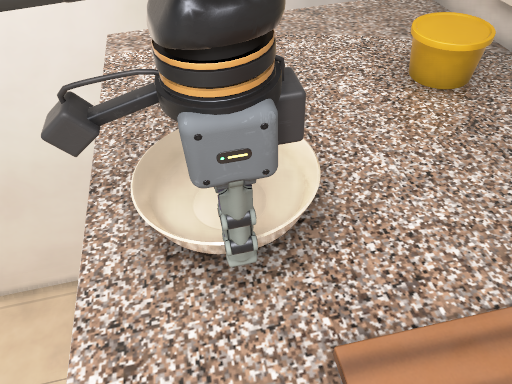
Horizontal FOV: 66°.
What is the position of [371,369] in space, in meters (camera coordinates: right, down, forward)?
(0.081, 0.125, 0.280)

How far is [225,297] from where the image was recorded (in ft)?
1.120

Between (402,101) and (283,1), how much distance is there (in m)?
0.401

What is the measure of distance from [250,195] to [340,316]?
5.47 inches

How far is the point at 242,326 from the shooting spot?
322 mm

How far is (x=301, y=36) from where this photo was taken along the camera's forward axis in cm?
69.3

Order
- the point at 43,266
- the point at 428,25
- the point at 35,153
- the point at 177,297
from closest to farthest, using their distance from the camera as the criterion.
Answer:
the point at 177,297 < the point at 428,25 < the point at 35,153 < the point at 43,266

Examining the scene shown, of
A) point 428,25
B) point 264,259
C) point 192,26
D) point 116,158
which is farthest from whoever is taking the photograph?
point 428,25

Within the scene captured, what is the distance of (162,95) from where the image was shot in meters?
0.205

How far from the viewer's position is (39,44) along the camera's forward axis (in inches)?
33.81

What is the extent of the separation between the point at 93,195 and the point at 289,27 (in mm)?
479

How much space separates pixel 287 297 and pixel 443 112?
13.34 inches

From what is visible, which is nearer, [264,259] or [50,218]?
[264,259]

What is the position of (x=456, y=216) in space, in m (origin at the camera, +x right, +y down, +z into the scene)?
(0.198, 0.024, 0.392)

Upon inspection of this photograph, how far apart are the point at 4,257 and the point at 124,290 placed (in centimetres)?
116.2

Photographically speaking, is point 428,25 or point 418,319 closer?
point 418,319

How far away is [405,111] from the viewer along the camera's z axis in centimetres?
52.0

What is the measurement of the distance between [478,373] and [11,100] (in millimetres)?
1035

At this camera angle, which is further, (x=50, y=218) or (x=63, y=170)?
(x=50, y=218)

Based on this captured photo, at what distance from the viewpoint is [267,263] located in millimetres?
364

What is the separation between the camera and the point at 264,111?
19.9cm

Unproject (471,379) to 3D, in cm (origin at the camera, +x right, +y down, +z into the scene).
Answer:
(14.7, 12.8, 27.2)

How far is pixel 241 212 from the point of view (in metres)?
0.264
